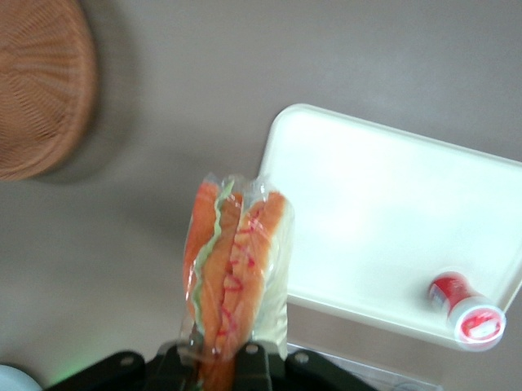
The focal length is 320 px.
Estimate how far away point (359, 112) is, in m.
0.395
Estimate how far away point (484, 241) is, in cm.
42.0
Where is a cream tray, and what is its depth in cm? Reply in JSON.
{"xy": [383, 212], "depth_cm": 42.3}
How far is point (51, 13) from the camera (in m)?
0.381
